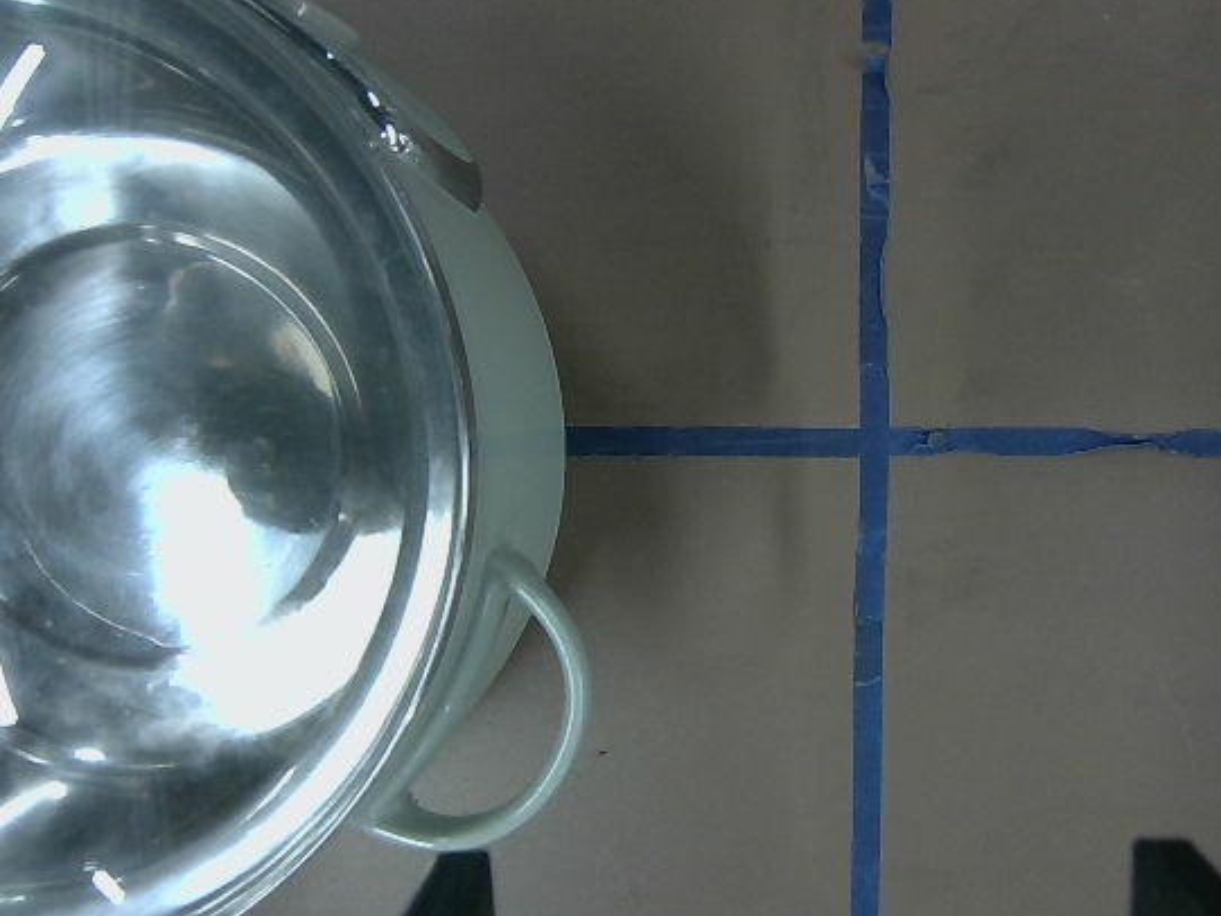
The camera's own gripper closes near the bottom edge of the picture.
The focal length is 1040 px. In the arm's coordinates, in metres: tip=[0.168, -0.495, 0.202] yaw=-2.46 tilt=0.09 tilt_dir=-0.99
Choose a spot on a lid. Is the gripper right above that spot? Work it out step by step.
Lid: pixel (233, 432)
Where the gripper would land: (759, 659)
Offset right in the picture ~ -0.157 m
Offset up in the picture ~ 0.080 m
Picture right, in the arm's axes = (cos(yaw), sin(yaw)) = (cos(-2.46), sin(-2.46)) = (-0.777, -0.630)
Picture up, in the arm's axes = (-sin(yaw), cos(yaw)) = (0.630, -0.777)
Move = offset right * picture right + offset up * picture up = -0.157 * (-0.777, -0.630) + 0.080 * (0.630, -0.777) = (0.172, 0.037) m
Goal = tip + move = (0.168, -0.495) + (0.172, 0.037) = (0.340, -0.458) m
Distance to move = sqrt(0.172**2 + 0.037**2) = 0.176 m
Lined up (within 0.02 m)? 0.176 >= 0.02, so no
